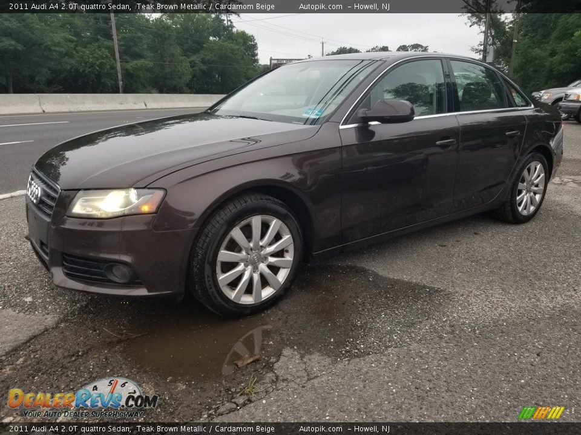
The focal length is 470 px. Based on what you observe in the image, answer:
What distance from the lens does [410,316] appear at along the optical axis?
2730 millimetres

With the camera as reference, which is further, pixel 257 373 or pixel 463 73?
pixel 463 73

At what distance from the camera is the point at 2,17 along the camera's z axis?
85.5ft

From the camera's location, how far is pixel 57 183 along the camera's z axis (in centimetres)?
241

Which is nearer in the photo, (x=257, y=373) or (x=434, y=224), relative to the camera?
(x=257, y=373)

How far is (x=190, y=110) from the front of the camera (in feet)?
71.8

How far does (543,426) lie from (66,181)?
246 centimetres

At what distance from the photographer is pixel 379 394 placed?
2053 mm

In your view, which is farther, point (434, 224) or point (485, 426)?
point (434, 224)

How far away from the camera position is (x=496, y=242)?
3949mm

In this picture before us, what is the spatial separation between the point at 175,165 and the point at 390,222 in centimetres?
163

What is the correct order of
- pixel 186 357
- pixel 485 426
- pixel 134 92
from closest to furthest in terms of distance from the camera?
pixel 485 426, pixel 186 357, pixel 134 92

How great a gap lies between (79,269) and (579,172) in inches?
286

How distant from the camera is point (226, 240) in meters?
2.49

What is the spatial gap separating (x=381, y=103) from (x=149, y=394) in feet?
7.05

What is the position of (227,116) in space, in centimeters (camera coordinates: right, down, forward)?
(-46, -75, 344)

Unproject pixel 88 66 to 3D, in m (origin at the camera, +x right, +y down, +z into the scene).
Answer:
(-15.39, -11.56, 35.47)

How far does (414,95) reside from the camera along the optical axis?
347cm

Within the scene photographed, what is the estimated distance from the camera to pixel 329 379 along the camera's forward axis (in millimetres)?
2145

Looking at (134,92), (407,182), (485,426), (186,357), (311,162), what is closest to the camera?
(485,426)

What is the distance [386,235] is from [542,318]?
1094 millimetres

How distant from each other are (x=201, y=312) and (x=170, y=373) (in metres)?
0.59

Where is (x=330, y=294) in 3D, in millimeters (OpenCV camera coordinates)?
(259, 496, 2992)
